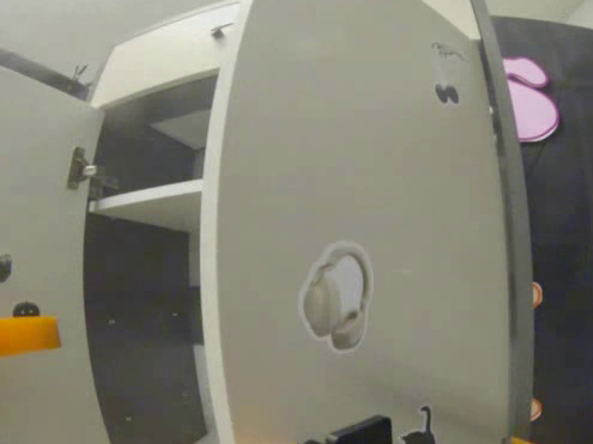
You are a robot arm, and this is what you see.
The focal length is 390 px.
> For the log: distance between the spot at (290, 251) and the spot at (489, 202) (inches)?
7.4
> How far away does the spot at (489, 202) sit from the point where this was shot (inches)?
10.5
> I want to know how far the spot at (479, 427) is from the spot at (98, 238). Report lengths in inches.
19.7
